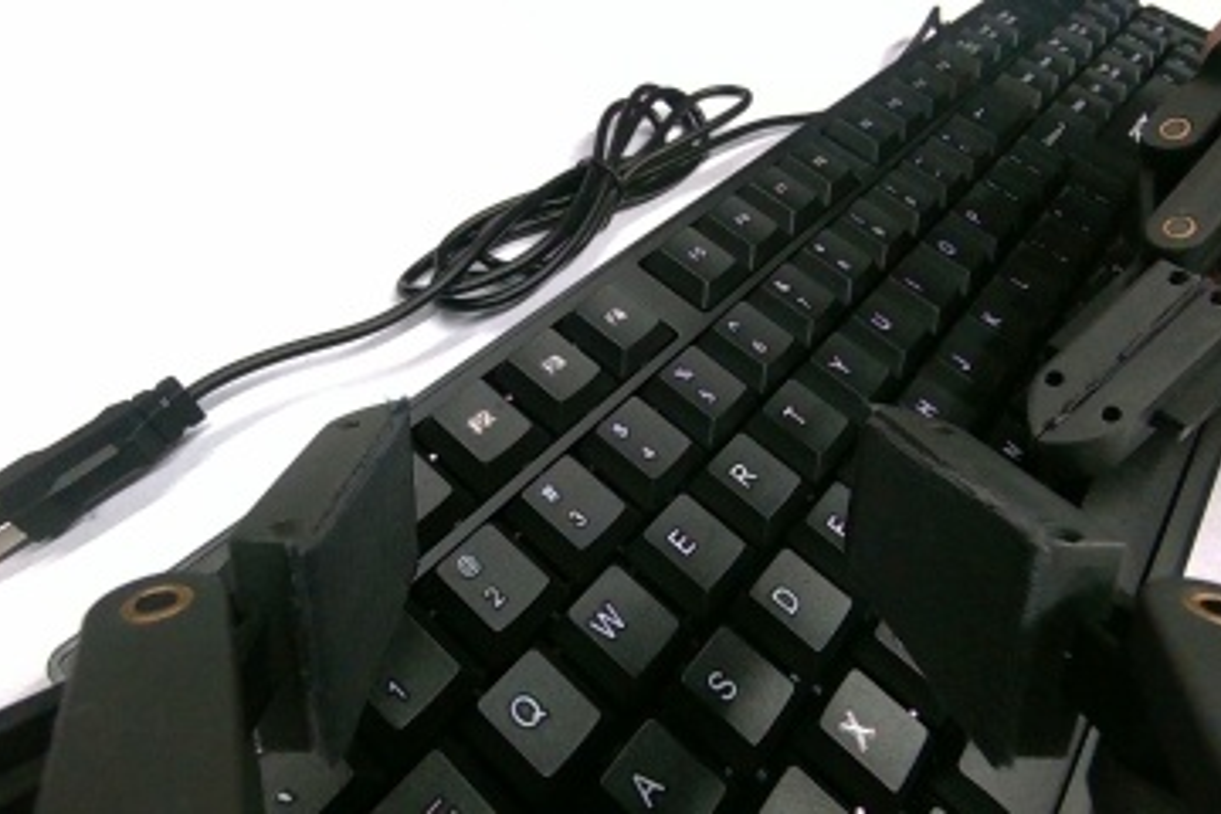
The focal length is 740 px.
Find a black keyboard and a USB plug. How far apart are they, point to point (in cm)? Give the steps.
Black keyboard: at (646, 666), depth: about 11.0 cm
USB plug: at (69, 476), depth: about 12.5 cm
Gap across the image: about 10.1 cm
Depth gap = 12.5 - 11.0 = 1.5 cm
Total distance = sqrt(gap across the image^2 + depth gap^2) = sqrt(10.1^2 + 1.5^2) = 10.2 cm
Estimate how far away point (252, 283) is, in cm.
17.2
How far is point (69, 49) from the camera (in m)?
0.22
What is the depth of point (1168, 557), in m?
0.14
